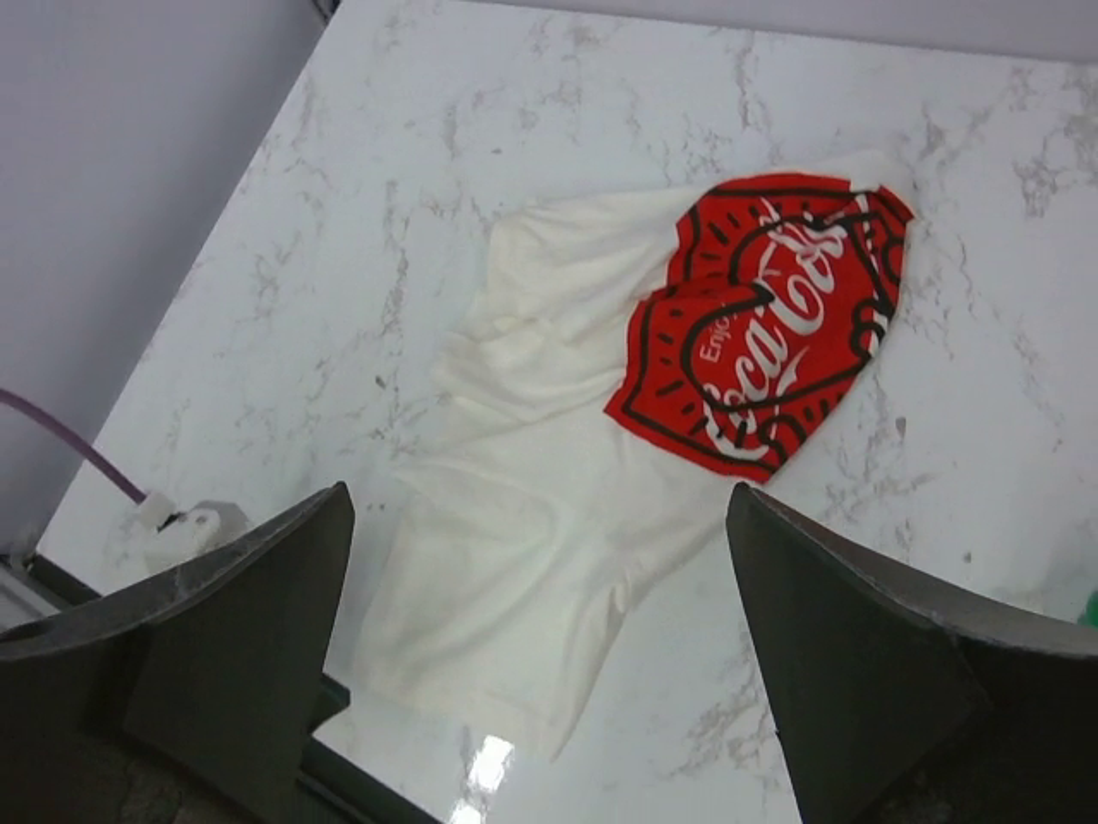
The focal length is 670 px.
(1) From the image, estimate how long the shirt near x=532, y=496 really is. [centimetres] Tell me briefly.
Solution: 45.4 centimeters or so.
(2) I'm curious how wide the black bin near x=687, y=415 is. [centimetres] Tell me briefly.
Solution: I can't find the black bin in this picture.
